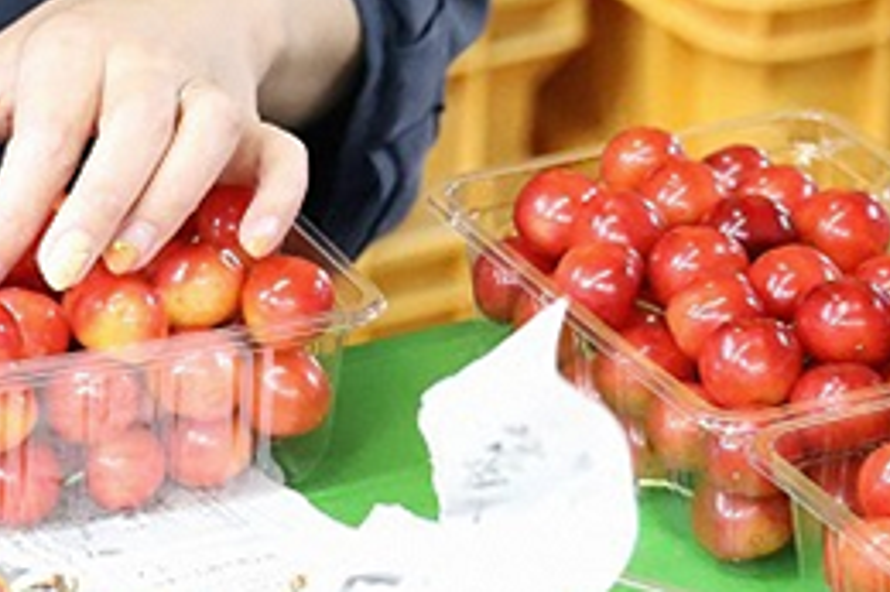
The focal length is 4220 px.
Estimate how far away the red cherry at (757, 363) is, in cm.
106.3
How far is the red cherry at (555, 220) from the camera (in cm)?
113.4
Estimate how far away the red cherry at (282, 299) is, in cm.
106.8
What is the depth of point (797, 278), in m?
1.097
